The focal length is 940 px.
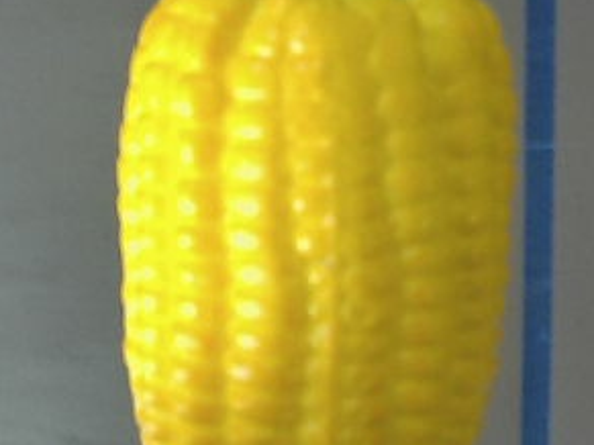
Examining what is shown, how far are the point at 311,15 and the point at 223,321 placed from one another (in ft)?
0.13

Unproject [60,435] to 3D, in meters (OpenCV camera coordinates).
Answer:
(-0.076, 0.068, 0.305)

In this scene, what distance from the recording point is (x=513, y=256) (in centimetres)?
31.7

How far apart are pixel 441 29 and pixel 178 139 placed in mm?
35

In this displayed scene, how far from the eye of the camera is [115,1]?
27.3 centimetres

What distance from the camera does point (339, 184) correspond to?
0.364ft

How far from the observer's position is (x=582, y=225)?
0.31 metres

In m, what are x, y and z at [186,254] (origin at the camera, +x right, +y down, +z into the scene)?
(-0.013, 0.004, 0.115)

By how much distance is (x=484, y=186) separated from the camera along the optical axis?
11.9 cm

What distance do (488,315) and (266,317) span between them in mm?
30

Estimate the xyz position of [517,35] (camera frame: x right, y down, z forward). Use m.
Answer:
(0.068, -0.058, 0.295)

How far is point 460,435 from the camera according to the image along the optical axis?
0.420 ft

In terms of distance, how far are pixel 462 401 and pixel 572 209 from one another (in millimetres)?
200

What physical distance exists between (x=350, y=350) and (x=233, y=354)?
0.55 inches

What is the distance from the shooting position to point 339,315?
114mm

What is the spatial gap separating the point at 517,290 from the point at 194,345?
21.8 centimetres

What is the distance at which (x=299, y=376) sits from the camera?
116 mm

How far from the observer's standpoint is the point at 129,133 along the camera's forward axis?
4.87 inches
